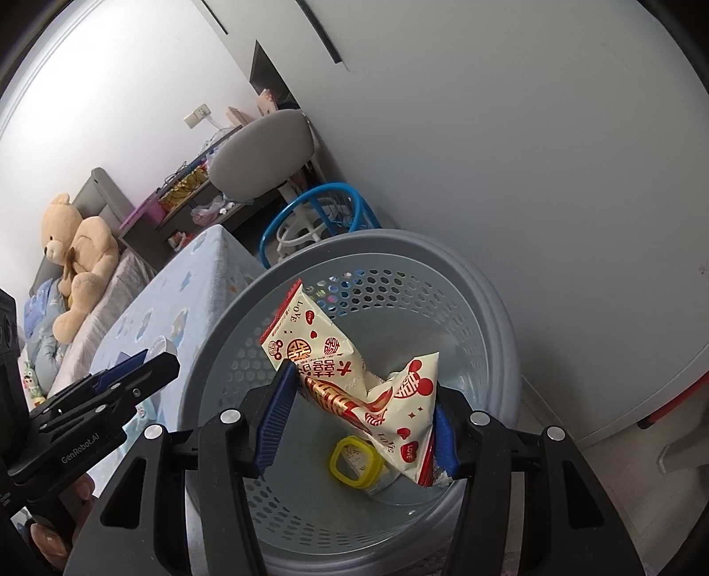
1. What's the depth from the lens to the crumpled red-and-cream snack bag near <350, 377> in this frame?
Around 4.7 inches.
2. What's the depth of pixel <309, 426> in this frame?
Around 12.4 inches.
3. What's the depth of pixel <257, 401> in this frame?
Around 3.4 inches.
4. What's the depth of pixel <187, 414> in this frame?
Around 7.4 inches.
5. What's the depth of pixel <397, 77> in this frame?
Around 9.4 inches.
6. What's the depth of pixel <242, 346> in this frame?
Around 10.3 inches.
